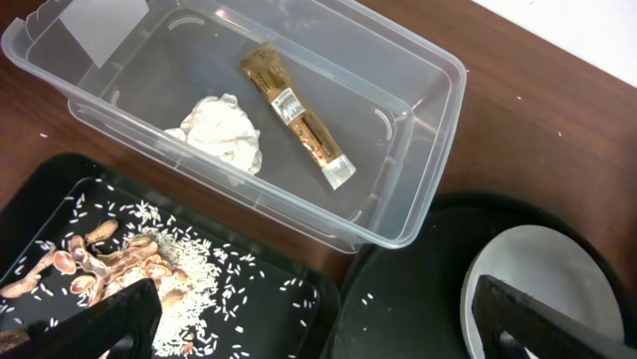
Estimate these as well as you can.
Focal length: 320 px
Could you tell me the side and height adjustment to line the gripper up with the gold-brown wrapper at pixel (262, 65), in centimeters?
Approximately 5.9 centimeters left and 3.2 centimeters up.
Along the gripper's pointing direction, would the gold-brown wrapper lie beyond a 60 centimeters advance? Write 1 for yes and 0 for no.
0
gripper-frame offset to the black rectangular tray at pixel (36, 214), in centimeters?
Shift 24.0 centimeters left, 7.4 centimeters down and 16.0 centimeters forward.
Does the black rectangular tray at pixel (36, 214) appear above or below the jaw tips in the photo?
In the photo, the black rectangular tray at pixel (36, 214) is above the jaw tips.
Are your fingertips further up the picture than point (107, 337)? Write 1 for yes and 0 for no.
1.
